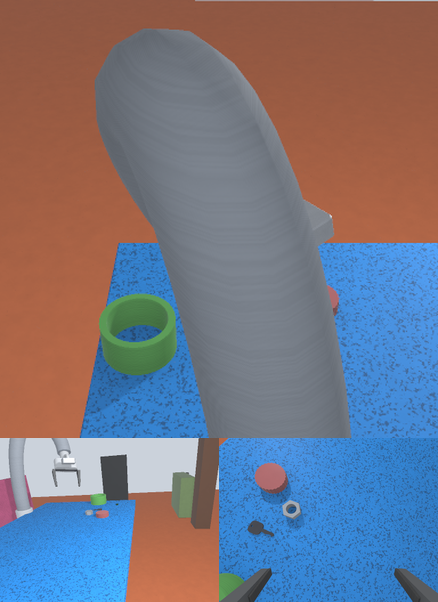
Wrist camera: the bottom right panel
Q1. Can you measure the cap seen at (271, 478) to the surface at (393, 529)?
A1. ~0.283 metres

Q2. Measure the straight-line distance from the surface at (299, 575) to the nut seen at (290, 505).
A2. ~0.139 metres

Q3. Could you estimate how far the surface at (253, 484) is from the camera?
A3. ~0.243 metres

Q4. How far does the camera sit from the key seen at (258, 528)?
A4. ~0.224 metres

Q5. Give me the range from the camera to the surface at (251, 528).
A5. ~0.223 metres

